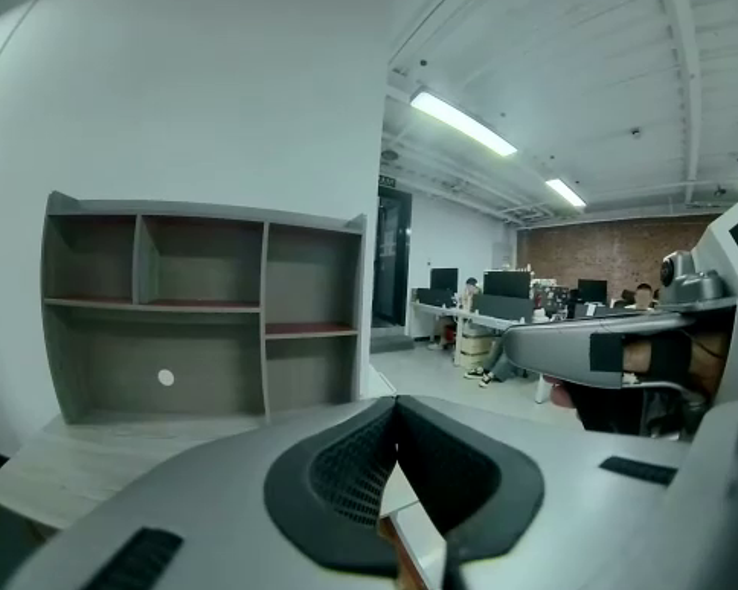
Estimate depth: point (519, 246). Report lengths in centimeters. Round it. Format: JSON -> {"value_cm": 480}
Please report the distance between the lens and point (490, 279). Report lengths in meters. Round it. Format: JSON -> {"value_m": 2.56}
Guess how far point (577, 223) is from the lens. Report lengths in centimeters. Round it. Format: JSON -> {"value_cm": 362}
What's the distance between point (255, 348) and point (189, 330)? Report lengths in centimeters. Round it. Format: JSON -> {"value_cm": 19}
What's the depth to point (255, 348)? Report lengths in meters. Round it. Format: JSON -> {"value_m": 0.65}
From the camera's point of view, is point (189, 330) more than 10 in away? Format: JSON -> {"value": true}
